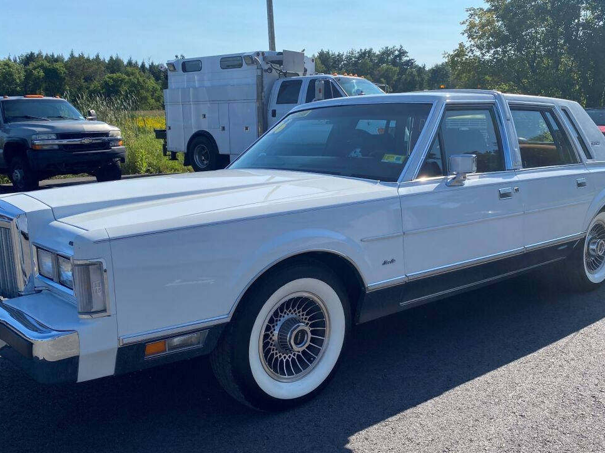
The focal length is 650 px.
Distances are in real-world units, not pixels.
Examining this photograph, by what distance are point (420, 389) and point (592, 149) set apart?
307cm

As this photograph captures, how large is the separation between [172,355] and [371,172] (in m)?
1.84

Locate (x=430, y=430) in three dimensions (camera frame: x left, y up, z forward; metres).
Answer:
(-0.65, -1.03, 3.27)

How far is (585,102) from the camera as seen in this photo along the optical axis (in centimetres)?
2622

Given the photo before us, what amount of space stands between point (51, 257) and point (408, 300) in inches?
81.9

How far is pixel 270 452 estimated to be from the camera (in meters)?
3.08

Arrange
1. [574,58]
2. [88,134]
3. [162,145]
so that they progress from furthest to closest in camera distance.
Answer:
[574,58] → [162,145] → [88,134]

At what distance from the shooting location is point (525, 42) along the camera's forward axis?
2692cm

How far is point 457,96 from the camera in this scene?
454cm

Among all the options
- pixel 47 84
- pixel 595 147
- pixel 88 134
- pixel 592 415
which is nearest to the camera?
pixel 592 415

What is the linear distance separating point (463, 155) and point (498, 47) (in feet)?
84.6

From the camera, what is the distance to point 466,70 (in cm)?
2870

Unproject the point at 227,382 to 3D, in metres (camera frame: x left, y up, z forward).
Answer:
(0.38, -0.79, 3.28)

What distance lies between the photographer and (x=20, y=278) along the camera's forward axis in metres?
3.27

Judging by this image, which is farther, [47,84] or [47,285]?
[47,84]

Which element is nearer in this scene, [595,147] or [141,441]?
[141,441]

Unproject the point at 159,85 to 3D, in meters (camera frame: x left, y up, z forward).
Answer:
(16.01, 15.74, 72.44)

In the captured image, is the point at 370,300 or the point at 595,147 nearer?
the point at 370,300

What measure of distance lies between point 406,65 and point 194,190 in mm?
64850

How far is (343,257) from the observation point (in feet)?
11.8

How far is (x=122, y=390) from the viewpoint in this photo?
151 inches

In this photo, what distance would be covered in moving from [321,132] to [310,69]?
11.6 m

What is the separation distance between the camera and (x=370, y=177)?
413 centimetres
